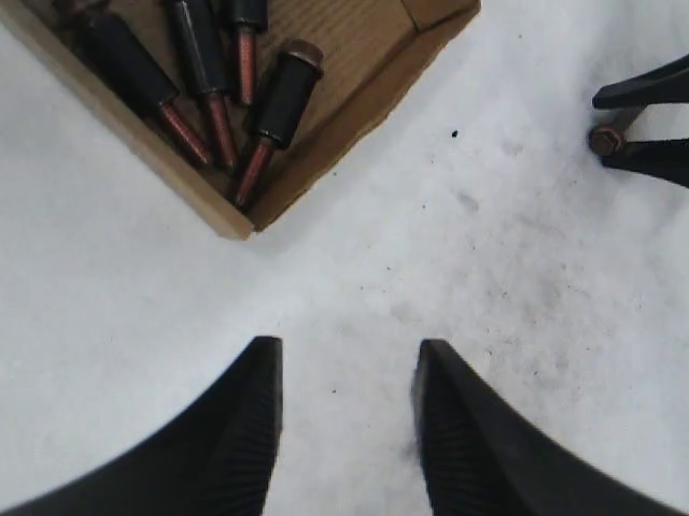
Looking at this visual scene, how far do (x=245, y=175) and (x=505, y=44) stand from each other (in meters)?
0.174

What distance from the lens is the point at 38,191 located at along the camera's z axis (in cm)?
19.2

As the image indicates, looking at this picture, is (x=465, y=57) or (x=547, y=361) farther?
(x=547, y=361)

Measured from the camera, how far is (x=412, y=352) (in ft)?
0.895

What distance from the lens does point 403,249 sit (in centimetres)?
26.9

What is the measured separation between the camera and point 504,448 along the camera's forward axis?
0.245 feet

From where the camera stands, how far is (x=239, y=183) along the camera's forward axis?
217 mm

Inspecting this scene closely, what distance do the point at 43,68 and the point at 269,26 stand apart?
89mm

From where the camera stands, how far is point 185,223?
217 mm

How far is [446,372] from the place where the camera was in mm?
98

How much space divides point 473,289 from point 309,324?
9.9cm

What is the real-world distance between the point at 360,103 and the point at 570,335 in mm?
201

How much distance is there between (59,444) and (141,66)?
0.141 meters

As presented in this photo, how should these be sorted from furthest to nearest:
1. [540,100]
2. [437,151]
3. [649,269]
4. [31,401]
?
[649,269] > [540,100] > [437,151] > [31,401]

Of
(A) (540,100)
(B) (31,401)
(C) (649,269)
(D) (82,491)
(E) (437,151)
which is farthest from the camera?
(C) (649,269)

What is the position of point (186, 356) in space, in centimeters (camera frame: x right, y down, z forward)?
(-6.5, 5.0, 21.8)

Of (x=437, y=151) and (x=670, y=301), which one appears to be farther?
(x=670, y=301)

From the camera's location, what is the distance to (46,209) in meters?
0.194

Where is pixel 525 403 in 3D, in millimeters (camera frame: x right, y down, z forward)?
(105, 99, 312)

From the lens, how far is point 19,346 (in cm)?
19.0

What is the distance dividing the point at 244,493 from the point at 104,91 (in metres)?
0.133

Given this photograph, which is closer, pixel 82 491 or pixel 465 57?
pixel 82 491

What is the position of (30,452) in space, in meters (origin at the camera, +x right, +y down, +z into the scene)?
(-0.113, 0.078, 0.193)
